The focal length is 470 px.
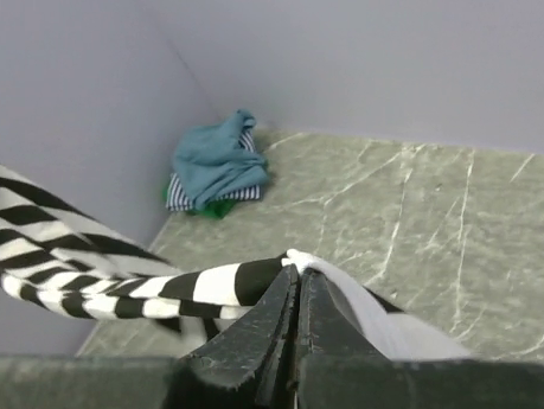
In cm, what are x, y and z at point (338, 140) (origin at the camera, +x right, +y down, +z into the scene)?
(12.9, -12.3, 89.7)

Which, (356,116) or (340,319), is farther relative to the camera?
(356,116)

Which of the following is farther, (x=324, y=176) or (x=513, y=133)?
(x=324, y=176)

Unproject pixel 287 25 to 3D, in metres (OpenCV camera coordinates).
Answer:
(0.026, -0.287, 0.757)

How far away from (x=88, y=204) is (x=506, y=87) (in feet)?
2.401

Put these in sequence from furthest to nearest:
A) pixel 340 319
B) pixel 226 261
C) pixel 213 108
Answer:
1. pixel 213 108
2. pixel 226 261
3. pixel 340 319

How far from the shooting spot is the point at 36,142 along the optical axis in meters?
0.803

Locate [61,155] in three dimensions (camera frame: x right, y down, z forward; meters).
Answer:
(-0.359, -0.083, 0.837)

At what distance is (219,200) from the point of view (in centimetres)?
89.9

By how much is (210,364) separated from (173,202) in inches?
33.82

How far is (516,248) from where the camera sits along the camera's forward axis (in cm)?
60.8

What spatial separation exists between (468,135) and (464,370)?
779 mm

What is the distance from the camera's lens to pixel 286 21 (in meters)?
0.751

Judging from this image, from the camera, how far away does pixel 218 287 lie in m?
0.167

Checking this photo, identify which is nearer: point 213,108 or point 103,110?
point 103,110

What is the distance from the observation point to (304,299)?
0.111 metres

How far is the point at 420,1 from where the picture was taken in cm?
59.5

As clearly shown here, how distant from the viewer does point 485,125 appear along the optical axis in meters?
0.700

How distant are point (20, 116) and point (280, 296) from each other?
2.607 feet

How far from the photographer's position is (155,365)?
0.112 ft

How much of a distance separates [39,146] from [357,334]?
0.833m

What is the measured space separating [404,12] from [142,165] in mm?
586

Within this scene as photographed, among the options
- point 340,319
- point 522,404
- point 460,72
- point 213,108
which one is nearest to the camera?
point 522,404
